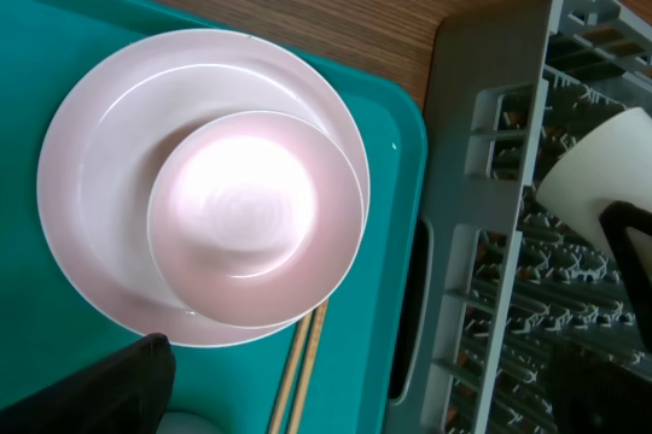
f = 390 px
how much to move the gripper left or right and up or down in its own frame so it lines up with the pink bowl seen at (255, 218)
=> 6.9 cm to the left and 4.0 cm down
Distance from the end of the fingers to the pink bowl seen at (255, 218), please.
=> 17.6 cm
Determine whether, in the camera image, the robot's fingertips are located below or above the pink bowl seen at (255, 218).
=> below
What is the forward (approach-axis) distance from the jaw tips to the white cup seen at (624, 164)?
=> 14.7 cm
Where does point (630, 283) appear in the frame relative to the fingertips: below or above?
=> above
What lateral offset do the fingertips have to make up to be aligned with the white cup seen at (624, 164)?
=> 15.4 cm to the right
